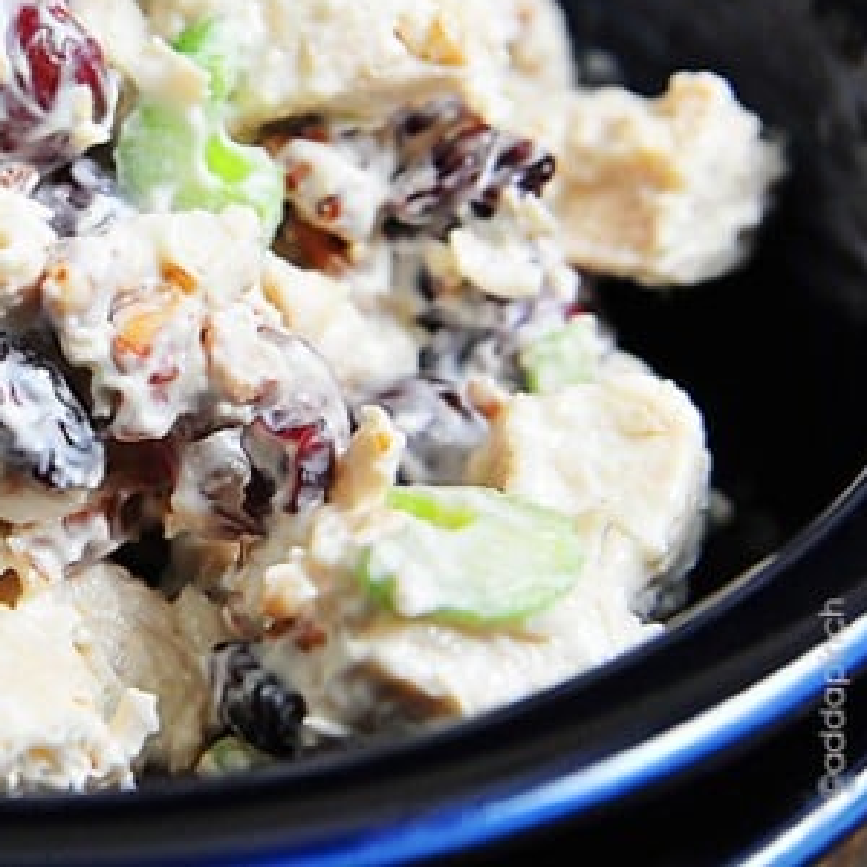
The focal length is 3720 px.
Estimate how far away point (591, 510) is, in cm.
32.3
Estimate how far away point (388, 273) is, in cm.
35.0
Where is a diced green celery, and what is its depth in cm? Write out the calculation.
Position in the image: (469, 556)
Endpoints: (362, 556), (582, 559)
Size in the image = √((582 - 362)² + (559 - 556)²) = 220 px
Physical size ≈ 1.8 cm
Distance = focal length · physical size / size in the image = 3720 · 1.8 / 220 = 30.4 cm
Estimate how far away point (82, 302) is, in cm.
31.4
